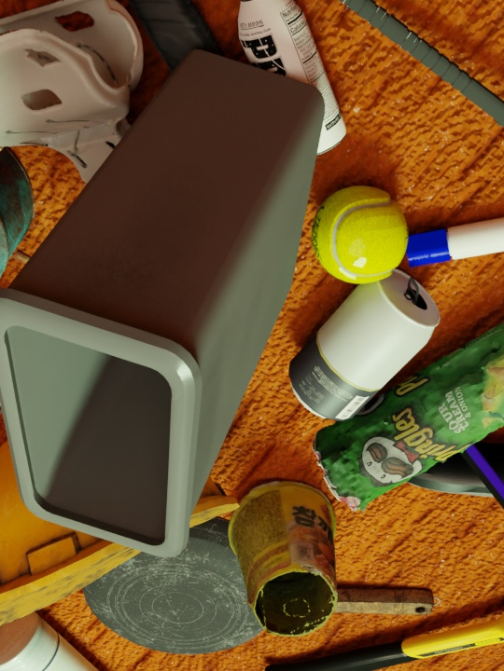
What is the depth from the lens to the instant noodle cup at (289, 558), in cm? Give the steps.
Edge pixels: (282, 480), (283, 636)
True size across the view ≈ 13.3 cm
Apparent size = sqrt((283 - 282)^2 + (636 - 480)^2) = 156 px
Focal length ≈ 860 px
Distance from the camera = focal length * true size / apparent size = 860 * 13.3 / 156 = 73.3 cm
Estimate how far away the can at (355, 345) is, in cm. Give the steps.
Edge pixels: (301, 404), (421, 285)
True size across the view ≈ 12.4 cm
Apparent size = sqrt((421 - 301)^2 + (404 - 285)^2) = 169 px
Distance from the camera = focal length * true size / apparent size = 860 * 12.4 / 169 = 63.1 cm
